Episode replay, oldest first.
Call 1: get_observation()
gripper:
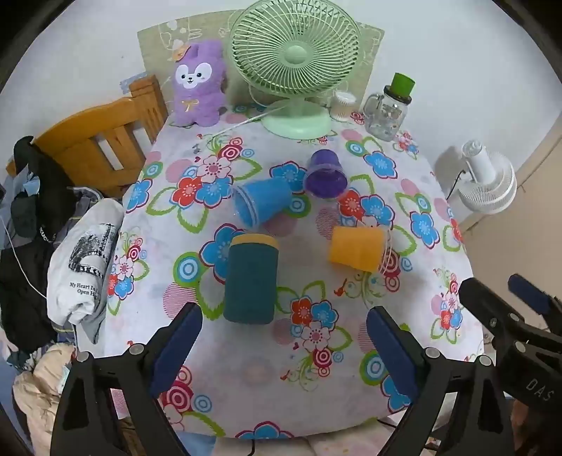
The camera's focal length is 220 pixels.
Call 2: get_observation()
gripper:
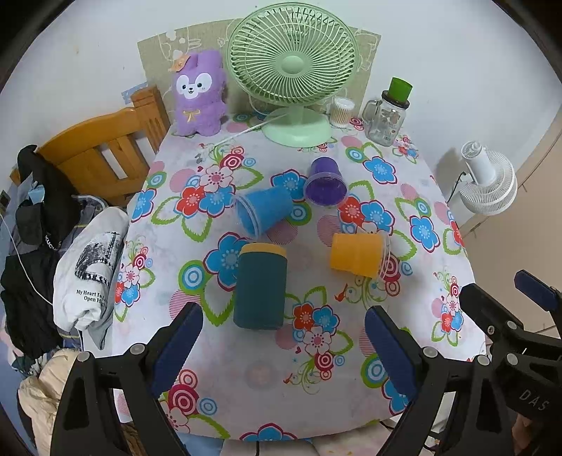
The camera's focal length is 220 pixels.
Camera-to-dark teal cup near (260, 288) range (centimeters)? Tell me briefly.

The depth is 26.6 centimeters.

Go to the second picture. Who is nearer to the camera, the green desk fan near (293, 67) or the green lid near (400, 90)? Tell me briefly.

The green desk fan sits closer.

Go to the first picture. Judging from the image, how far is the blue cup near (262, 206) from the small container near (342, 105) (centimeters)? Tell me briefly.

Approximately 38.8 centimeters.

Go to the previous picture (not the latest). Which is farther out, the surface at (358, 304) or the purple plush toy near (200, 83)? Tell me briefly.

I think the purple plush toy near (200, 83).

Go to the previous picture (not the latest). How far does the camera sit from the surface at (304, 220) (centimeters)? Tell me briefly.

That's 35.9 centimeters.

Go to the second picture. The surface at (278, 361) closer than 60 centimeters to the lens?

yes

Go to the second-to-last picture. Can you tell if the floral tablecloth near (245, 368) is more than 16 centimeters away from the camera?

yes

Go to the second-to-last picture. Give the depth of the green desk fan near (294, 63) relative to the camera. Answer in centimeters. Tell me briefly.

I'd say 25.0 centimeters.

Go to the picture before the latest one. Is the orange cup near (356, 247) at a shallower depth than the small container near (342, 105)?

yes

